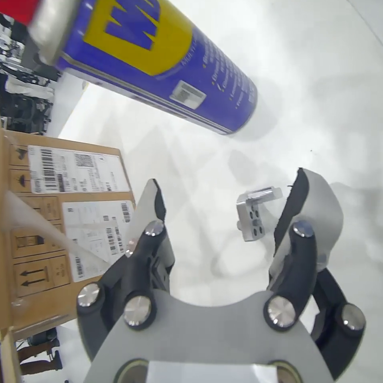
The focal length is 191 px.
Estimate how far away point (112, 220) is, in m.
0.277
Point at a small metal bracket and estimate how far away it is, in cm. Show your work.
Location: (252, 215)
Endpoints: (242, 236), (263, 188)
Size in pixels = sqrt((263 - 242)**2 + (236 - 188)**2) = 52 px
True size ~ 4.5 cm
Depth = focal length * true size / size in pixels = 191 * 4.5 / 52 = 16.5 cm
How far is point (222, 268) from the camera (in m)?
0.201
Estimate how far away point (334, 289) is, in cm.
7.4
